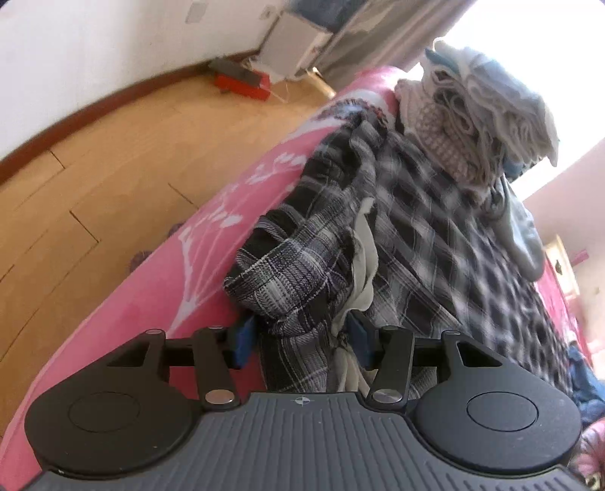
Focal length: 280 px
Between the spot at pixel <460, 58> and the spot at pixel <113, 206>, the object deeper in the scene is the spot at pixel <113, 206>.
The range from the camera to the spot at pixel <196, 288> is 145 millimetres.
Comparing the spot at pixel <398, 383> with the spot at pixel <524, 218>, the object at greater depth is the spot at pixel <524, 218>.
The distance from the camera to the spot at pixel <317, 172> is 219 millimetres.
The camera is separated from the spot at pixel <513, 139> by 283 millimetres.
